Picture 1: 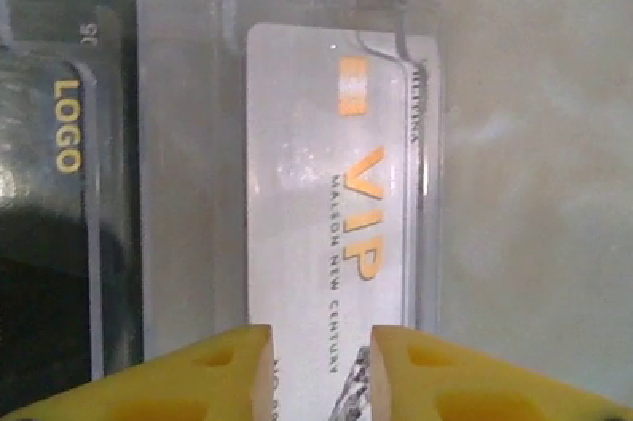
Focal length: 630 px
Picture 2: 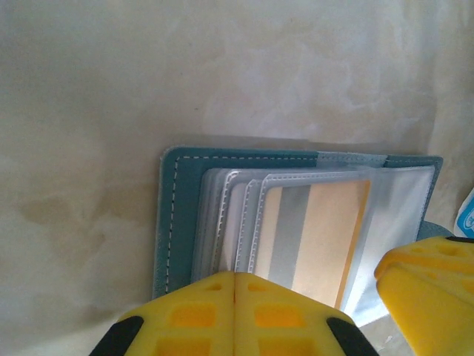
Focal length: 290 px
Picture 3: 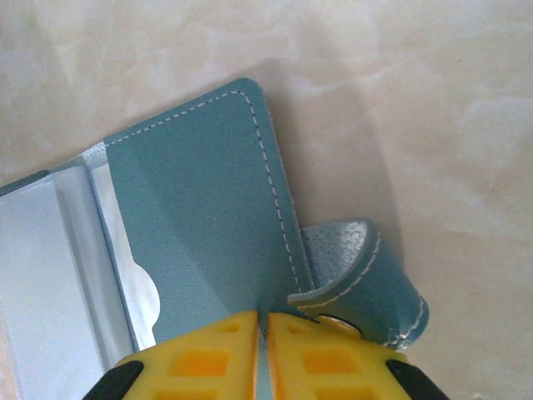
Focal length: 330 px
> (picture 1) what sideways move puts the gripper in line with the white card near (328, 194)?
0.1 cm to the right
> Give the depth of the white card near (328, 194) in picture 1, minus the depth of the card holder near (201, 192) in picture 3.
2.7 cm
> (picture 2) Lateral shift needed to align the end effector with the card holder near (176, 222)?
1.7 cm to the left
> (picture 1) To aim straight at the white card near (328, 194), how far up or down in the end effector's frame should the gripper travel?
0.9 cm up
